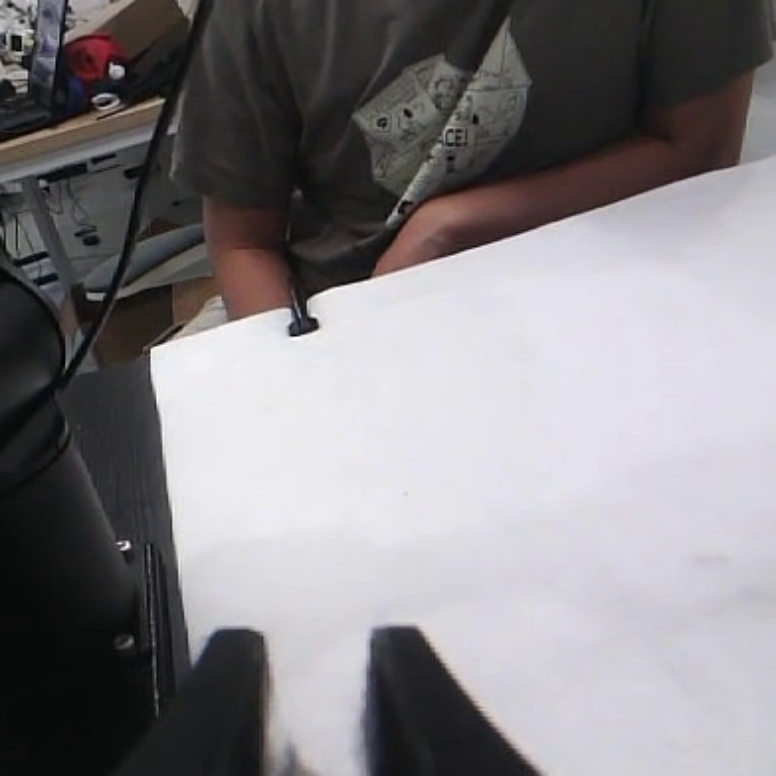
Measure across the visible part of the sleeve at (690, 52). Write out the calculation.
Actual span ≈ 8.9 cm
Endpoints: (646, 52), (771, 52)
Span in pixels = 771 - 646 = 125 px
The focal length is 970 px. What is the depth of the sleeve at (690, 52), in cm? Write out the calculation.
Distance = focal length · actual span / span in pixels = 970 · 8.9 / 125 = 69.1 cm
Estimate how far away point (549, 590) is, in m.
0.387
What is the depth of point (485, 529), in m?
0.432
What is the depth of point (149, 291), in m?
1.434
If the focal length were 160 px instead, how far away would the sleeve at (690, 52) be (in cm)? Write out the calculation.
Distance = focal length · actual span / span in pixels = 160 · 8.9 / 125 = 11.4 cm
